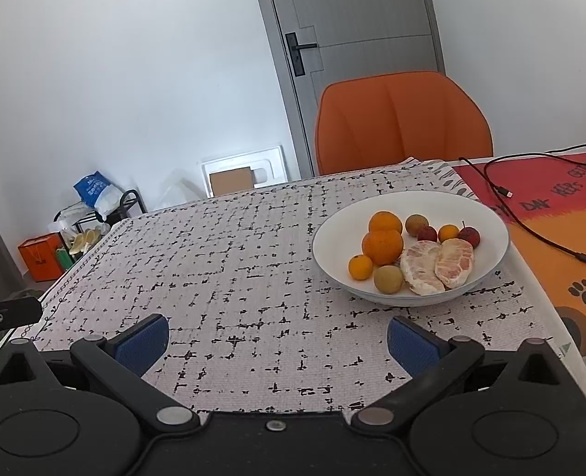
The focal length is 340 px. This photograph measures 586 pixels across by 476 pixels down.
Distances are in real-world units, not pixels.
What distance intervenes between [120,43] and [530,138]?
80.64 inches

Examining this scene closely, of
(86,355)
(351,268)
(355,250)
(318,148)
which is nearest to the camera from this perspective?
(86,355)

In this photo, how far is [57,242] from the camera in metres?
1.99

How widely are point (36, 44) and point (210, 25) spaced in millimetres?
1242

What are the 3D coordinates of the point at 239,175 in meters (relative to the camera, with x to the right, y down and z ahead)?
(-0.295, -0.344, 1.851)

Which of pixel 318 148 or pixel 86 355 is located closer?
pixel 86 355

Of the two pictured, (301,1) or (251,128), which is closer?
(301,1)

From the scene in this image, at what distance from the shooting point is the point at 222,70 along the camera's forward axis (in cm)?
163.0

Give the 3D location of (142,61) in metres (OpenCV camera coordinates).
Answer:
(-0.835, -0.991, 1.603)

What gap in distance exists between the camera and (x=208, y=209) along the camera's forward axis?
62.4cm

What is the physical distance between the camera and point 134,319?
365mm

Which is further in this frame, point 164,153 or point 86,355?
point 164,153

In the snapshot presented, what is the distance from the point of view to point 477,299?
0.28m

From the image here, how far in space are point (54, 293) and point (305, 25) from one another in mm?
1627

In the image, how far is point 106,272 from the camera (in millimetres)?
488

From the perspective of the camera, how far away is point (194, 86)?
1.68 m

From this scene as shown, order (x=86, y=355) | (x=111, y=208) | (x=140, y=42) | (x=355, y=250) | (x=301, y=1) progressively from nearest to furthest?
(x=86, y=355) < (x=355, y=250) < (x=301, y=1) < (x=140, y=42) < (x=111, y=208)

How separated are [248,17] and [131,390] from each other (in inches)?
72.85

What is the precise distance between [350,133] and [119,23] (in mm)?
1629

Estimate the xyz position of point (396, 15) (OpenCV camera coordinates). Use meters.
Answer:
(0.543, -1.136, 1.432)

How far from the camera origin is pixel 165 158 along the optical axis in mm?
1881

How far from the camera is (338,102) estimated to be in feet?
2.65

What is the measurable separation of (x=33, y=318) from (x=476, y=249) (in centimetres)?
39.3
